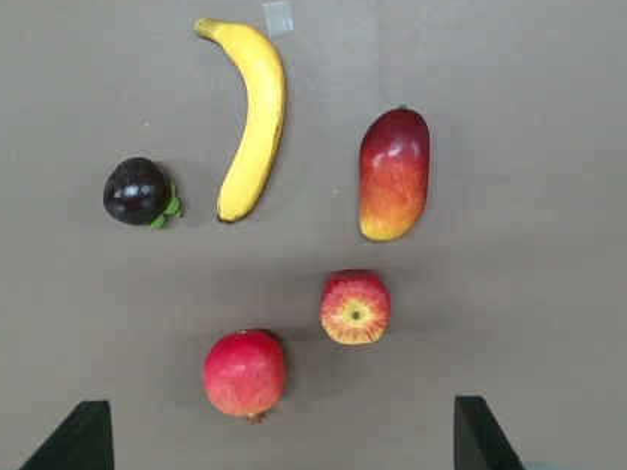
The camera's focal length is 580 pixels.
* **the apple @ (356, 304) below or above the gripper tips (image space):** above
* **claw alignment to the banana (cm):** 5.0 to the left, 14.9 up
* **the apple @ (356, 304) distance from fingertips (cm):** 35.3
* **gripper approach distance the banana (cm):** 36.6
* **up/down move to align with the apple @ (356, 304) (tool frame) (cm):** 6.8 down
